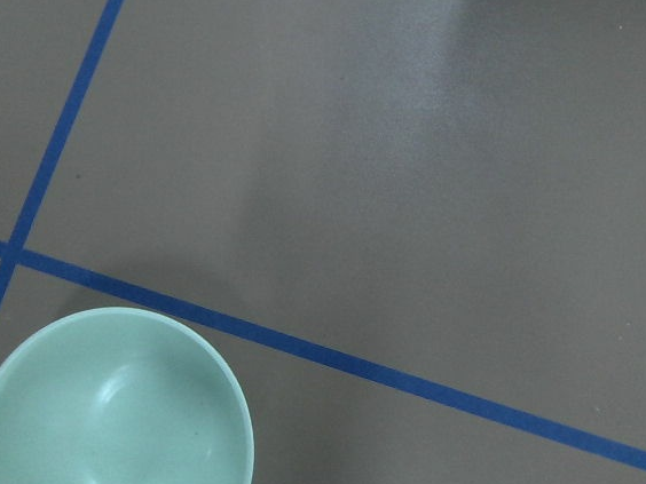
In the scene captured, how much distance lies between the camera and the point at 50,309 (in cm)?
31.3

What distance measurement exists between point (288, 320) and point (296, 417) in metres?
0.055

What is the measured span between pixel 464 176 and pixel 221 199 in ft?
0.481

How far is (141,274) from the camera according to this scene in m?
0.314

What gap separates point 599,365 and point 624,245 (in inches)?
2.83

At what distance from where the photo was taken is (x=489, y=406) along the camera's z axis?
0.994 feet

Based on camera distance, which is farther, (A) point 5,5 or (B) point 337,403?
(A) point 5,5

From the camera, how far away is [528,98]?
0.321 m

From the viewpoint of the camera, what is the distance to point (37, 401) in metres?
0.274

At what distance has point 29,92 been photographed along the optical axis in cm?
32.7

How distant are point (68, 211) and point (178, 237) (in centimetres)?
6.9

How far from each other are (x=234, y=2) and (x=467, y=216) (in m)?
0.198

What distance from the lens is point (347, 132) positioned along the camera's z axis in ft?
1.053

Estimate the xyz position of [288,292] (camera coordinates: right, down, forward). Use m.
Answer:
(-0.021, 0.030, 0.312)

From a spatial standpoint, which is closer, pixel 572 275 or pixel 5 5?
pixel 572 275

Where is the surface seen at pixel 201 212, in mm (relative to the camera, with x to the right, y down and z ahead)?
(-73, -18, 317)

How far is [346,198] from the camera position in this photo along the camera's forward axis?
12.48 inches

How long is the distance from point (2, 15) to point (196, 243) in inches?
7.70

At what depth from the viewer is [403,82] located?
1.061 feet

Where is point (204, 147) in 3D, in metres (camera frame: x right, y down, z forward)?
(-0.072, -0.058, 0.322)

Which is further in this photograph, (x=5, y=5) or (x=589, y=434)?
(x=5, y=5)
